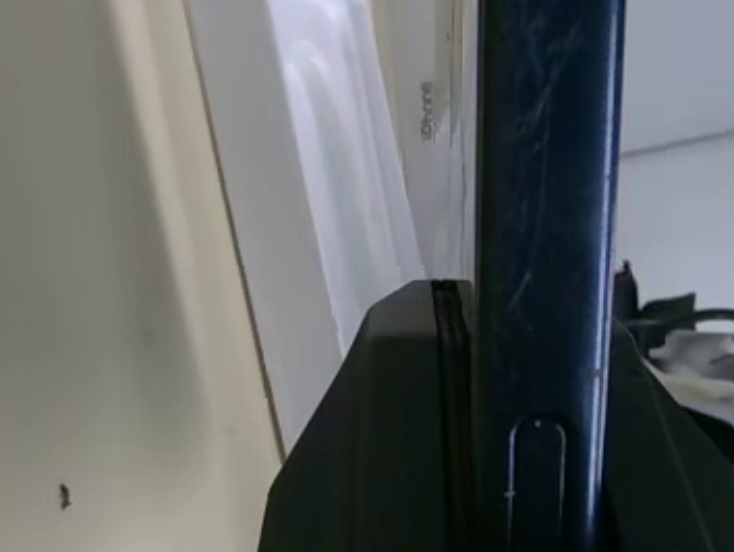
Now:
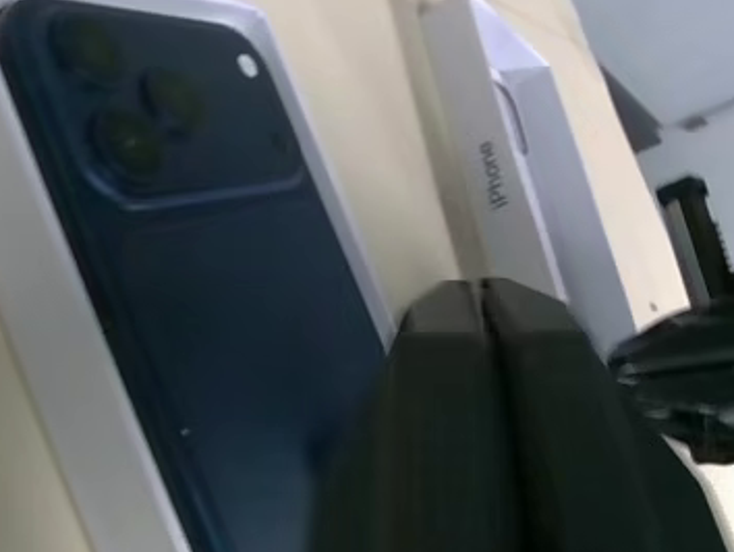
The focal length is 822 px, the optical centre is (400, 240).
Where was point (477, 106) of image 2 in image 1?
[420, 57]
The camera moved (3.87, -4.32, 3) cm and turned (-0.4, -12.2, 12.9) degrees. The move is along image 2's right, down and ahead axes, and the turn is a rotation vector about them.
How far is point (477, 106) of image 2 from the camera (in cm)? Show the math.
Match in image 1: (420, 57)
Lens distortion: small
Corrected for the turn = (420, 57) rotated by (0.4, 12.2, -12.9) degrees = (554, 27)
Parallax in y = 27 - 106 = -79 px
Pixels from centre = 27 - 240 = -213 px
Depth = (focal length * move down - pixels from centre * move ahead) / parallax = (822 * (-4.32) - (-213) * 3) / (-79) = (-3551.04 - (-639)) / (-79) = -2912.04 / (-79) = 36.9 cm
